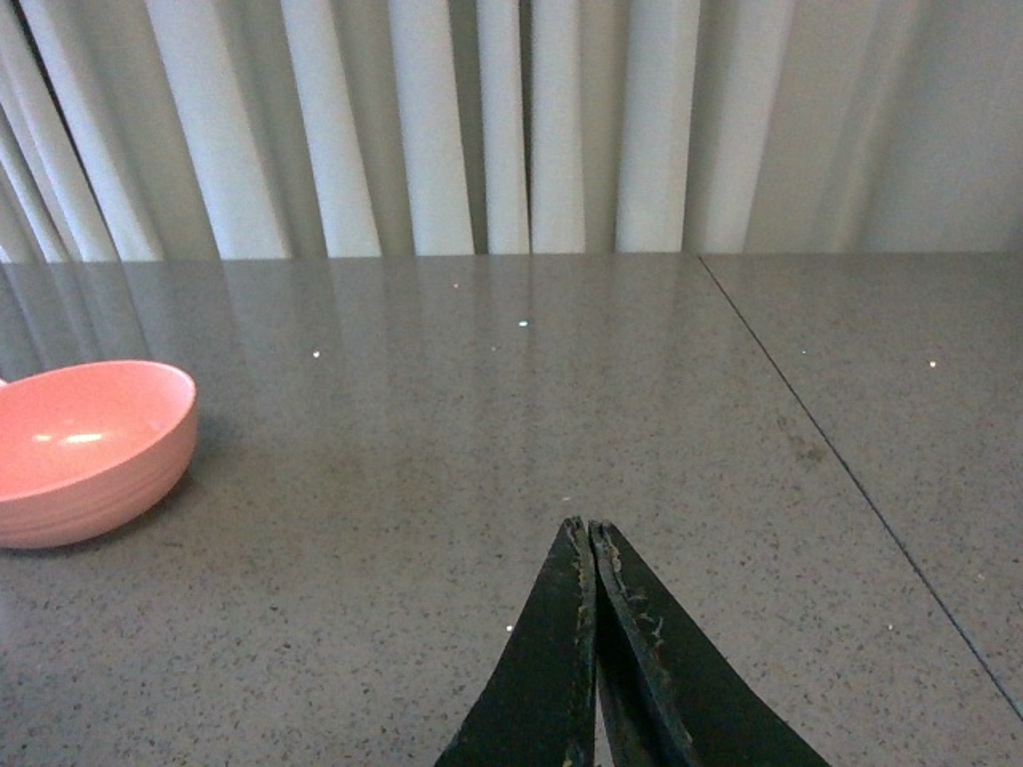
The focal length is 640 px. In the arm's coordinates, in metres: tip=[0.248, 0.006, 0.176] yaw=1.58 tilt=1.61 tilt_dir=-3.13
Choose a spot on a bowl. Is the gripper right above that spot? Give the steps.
Bowl: at (80, 451)
Going straight down, the gripper lands: below the picture
Offset right in the picture ≈ -0.277 m
Offset up in the picture ≈ 0.243 m
Picture right, in the arm's axes = (cos(yaw), sin(yaw)) = (cos(1.58), sin(1.58)) = (-0.009, 1.000)
Picture up, in the arm's axes = (-sin(yaw), cos(yaw)) = (-1.000, -0.009)
Move = offset right × picture right + offset up × picture up = -0.277 × (-0.009, 1.000) + 0.243 × (-1.000, -0.009) = (-0.241, -0.279) m
Target = tip + move = (0.248, 0.006) + (-0.241, -0.279) = (0.007, -0.273) m
Distance to move = √((-0.241)² + (-0.279)²) = 0.369 m
Lined up (within 0.02 m)? 0.369 ≥ 0.02, so no
